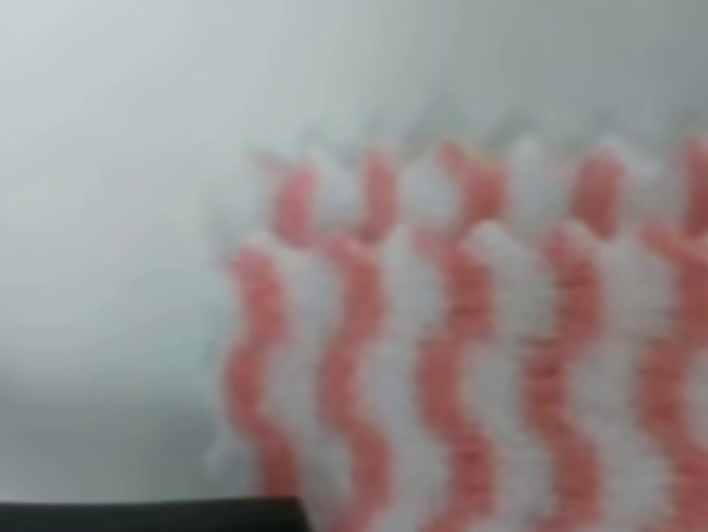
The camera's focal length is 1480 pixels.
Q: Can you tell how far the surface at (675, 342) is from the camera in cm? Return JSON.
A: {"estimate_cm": 17}
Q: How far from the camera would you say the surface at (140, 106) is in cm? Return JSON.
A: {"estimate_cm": 22}
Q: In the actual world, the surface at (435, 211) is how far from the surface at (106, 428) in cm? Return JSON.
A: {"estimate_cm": 6}
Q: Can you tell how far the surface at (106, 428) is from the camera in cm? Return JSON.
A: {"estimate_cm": 22}
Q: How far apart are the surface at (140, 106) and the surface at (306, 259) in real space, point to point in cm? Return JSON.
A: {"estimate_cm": 4}
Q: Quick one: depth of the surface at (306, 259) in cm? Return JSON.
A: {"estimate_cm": 20}
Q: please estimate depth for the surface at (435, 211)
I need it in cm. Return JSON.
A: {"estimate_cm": 19}
